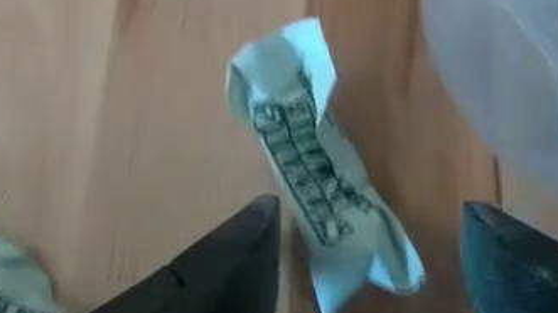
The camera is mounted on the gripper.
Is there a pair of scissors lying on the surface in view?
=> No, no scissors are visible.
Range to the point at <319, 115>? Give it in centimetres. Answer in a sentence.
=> I'd say 10.9 cm.
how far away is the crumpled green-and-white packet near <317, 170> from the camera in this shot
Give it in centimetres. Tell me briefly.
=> Looks like 11.0 cm.
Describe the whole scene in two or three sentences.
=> A crumpled, pale green wrapper-like item with dark green printing lies on a wooden surface, between two dark gripper fingers that reach in from the lower part of the view. Part of a similar pale green item shows at the lower left, and a whitish, translucent object with a curved edge is at the upper right.
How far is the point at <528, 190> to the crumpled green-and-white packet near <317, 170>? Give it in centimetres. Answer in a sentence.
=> The distance is about 4.5 cm.
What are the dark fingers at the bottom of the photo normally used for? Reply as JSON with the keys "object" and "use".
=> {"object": "gripper fingers", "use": "grasping and holding things"}
